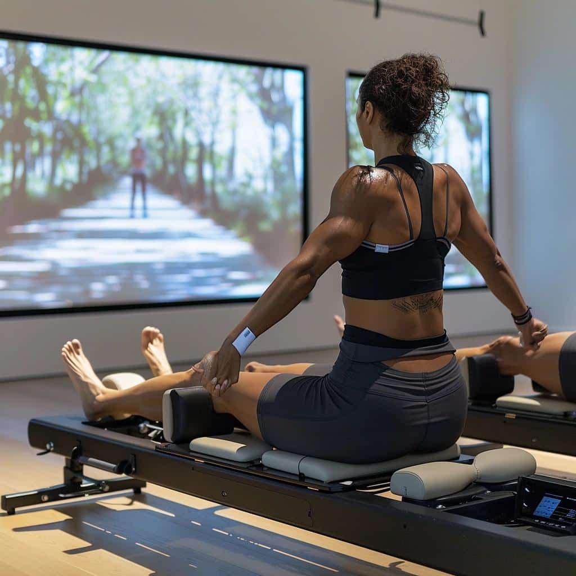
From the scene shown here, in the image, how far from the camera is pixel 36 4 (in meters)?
5.54

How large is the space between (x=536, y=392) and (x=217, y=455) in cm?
147

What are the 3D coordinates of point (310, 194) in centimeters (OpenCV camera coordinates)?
(17, -69, 685)

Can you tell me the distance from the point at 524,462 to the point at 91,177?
13.9ft

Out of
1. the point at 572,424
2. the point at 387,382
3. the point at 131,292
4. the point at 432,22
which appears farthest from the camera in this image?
the point at 432,22

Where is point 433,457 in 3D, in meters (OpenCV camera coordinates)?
(0.33, 0.38, 2.10)

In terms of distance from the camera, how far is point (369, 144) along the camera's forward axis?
6.82 ft

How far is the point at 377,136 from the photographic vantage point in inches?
80.3

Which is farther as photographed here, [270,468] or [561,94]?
[561,94]

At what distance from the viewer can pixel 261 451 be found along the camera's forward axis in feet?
7.23

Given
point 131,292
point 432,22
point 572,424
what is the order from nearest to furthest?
point 572,424, point 131,292, point 432,22

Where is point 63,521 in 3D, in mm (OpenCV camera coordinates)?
(-657, 684, 2701)

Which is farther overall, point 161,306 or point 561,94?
point 561,94

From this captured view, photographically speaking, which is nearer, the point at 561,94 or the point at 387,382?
the point at 387,382

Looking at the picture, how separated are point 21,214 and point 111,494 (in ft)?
9.60

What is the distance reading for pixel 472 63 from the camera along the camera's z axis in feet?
25.8

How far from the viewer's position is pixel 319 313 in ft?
22.7

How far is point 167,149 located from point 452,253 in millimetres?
2731

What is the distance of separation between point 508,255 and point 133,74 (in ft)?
12.7

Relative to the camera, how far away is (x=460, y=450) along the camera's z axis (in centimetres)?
232

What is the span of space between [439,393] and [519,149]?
256 inches

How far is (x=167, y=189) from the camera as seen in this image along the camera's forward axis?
6137 mm

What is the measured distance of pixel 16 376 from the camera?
18.1 feet
